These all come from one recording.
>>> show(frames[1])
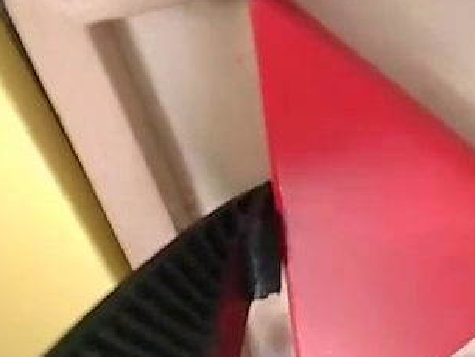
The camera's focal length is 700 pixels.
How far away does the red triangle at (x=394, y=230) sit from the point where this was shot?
approximately 11.9 cm

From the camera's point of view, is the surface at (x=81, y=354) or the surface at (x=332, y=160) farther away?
the surface at (x=332, y=160)

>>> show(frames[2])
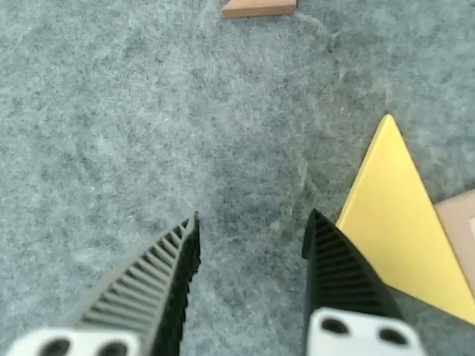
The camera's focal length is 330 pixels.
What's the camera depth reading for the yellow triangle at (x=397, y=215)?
approximately 14.7 cm

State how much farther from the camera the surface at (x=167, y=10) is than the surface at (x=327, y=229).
approximately 4.3 cm

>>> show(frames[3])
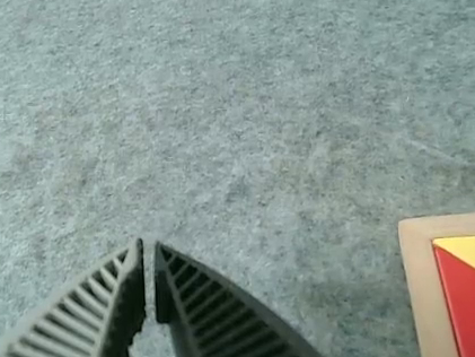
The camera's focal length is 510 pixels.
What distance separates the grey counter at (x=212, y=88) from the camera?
approximately 26.5 cm

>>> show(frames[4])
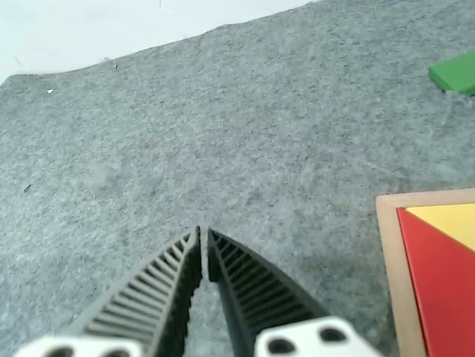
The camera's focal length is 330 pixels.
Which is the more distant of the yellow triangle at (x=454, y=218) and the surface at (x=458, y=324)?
the yellow triangle at (x=454, y=218)

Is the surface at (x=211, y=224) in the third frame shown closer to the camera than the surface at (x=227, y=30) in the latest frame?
yes

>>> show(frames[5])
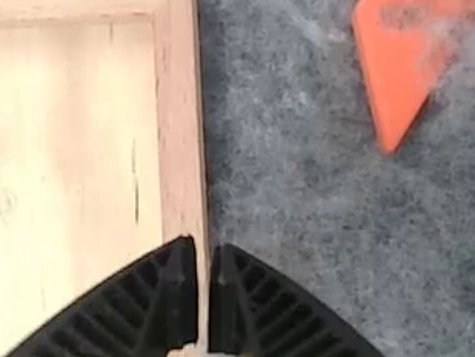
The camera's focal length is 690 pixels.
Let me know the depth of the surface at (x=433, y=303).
approximately 17.2 cm

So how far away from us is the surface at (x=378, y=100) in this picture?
approximately 16.4 cm

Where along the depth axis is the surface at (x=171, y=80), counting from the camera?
approximately 16.6 cm

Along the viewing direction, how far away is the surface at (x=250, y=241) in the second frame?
approximately 15.6 cm

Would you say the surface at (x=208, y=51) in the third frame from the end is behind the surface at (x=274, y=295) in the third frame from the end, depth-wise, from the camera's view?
yes

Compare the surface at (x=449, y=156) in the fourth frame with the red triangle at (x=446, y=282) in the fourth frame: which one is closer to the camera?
the red triangle at (x=446, y=282) in the fourth frame

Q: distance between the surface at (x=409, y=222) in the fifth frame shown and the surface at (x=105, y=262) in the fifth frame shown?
approximately 7.6 cm

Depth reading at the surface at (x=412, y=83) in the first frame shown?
approximately 10.5 cm

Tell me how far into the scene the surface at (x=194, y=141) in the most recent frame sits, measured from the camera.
approximately 16.6 cm

